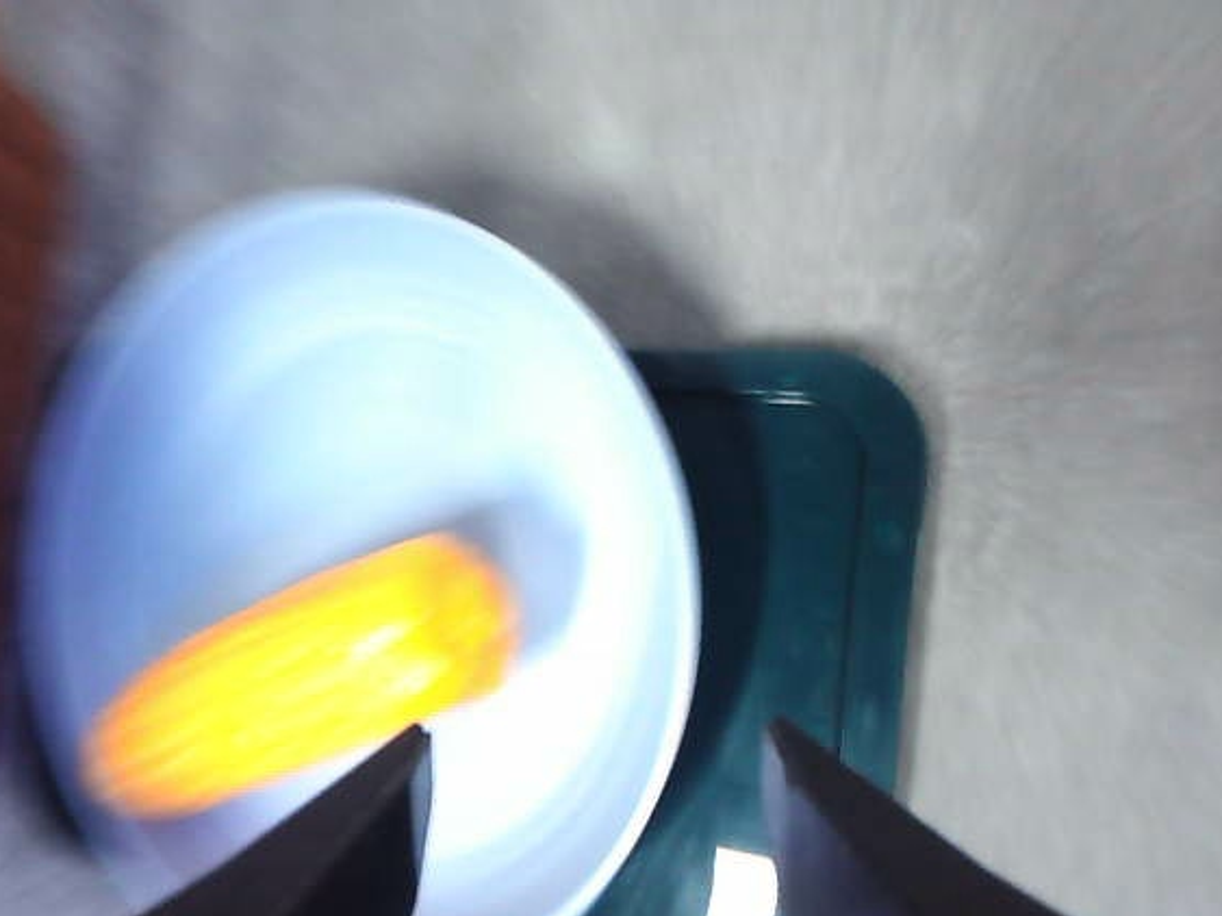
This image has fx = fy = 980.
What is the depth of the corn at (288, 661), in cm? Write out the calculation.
True span ~ 4.2 cm
Endpoints: (261, 600), (331, 759)
Span in pixels = sqrt((331 - 261)**2 + (759 - 600)**2) = 174 px
Depth = focal length * true span / span in pixels = 980 * 4.2 / 174 = 23.7 cm
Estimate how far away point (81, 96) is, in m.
0.337
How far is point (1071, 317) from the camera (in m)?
0.211
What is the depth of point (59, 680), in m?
0.290
